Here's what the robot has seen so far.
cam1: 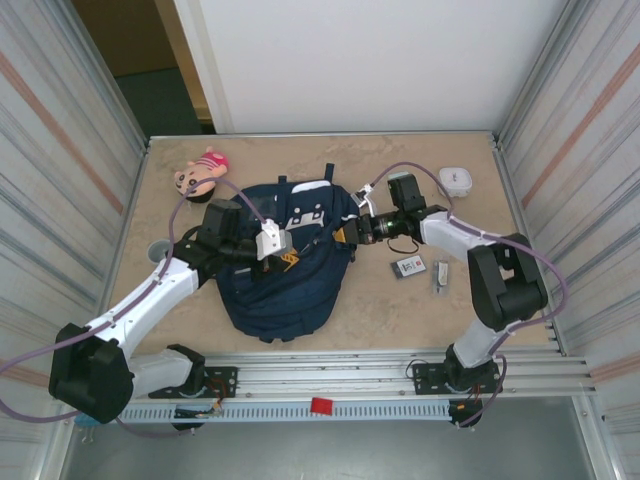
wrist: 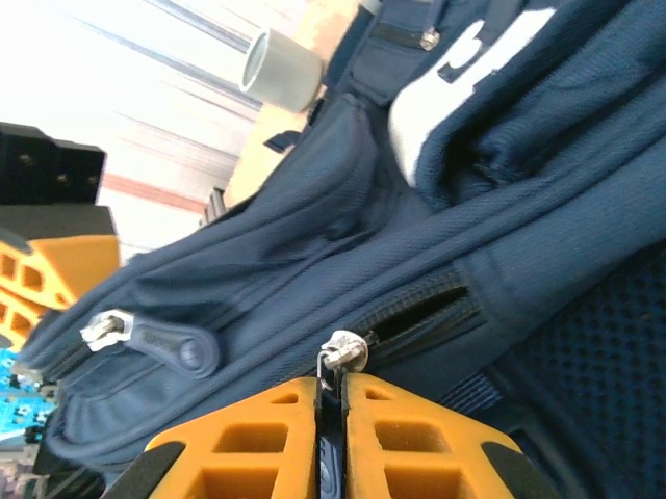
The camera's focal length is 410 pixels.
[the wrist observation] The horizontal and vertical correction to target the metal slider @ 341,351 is 0.2 centimeters to the right and 0.6 centimeters up.
